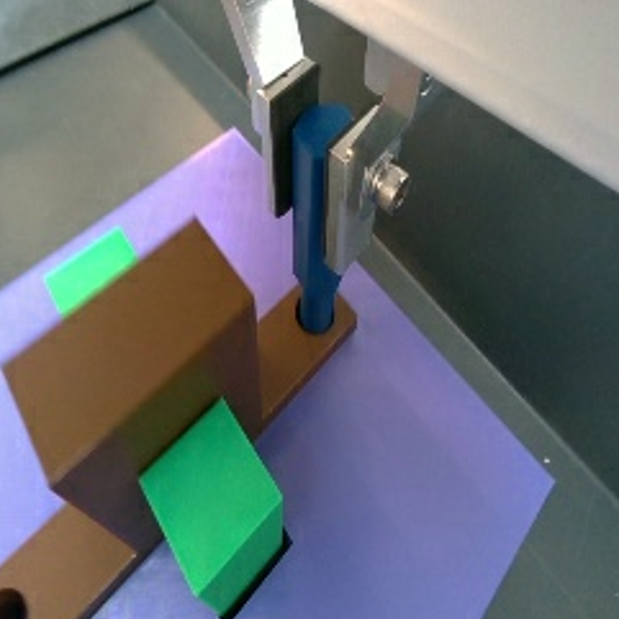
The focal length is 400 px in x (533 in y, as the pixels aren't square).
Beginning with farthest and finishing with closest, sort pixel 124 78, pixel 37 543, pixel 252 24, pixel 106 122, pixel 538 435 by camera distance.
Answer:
pixel 124 78
pixel 106 122
pixel 538 435
pixel 37 543
pixel 252 24

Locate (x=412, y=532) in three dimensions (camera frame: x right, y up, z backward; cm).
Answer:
(4.2, -6.9, -16.6)

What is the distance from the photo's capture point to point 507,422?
24.7 centimetres

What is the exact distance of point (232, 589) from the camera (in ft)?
0.437

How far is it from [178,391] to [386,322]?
12.4cm

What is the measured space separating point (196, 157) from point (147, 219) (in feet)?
0.148

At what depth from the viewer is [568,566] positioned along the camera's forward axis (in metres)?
0.216

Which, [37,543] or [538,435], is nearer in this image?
[37,543]

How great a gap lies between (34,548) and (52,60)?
35.7 cm

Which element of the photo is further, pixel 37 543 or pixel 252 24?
pixel 37 543

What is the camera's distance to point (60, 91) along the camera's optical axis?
13.63 inches

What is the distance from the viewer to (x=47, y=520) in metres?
0.157

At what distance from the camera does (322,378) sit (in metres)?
0.191

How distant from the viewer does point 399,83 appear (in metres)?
0.107

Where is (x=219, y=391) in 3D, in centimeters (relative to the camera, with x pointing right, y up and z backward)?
(-2.8, -1.9, -12.5)

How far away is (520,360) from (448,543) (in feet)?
0.396

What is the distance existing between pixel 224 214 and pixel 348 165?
130mm

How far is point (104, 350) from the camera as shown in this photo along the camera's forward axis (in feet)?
0.335

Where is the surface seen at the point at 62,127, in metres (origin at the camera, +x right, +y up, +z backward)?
(-0.209, 0.116, -0.328)

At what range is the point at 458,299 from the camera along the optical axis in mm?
267

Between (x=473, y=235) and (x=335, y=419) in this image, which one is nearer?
(x=335, y=419)

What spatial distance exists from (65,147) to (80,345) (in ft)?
0.915

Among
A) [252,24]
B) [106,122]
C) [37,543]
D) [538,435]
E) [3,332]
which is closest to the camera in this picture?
[252,24]
